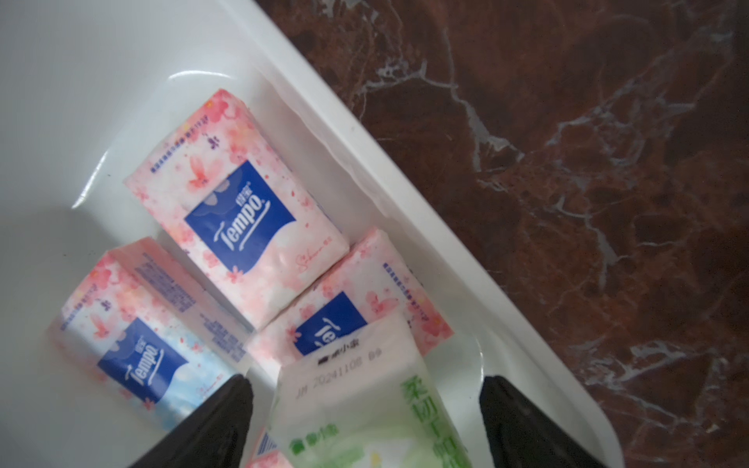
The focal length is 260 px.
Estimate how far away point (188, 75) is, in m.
0.117
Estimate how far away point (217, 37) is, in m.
0.115
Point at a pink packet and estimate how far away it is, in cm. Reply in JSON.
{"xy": [214, 184], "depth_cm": 9.7}
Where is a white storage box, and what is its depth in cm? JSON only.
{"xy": [110, 69], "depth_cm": 12.0}
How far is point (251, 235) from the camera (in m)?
0.100
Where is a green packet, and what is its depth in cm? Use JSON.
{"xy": [357, 410], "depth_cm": 7.8}
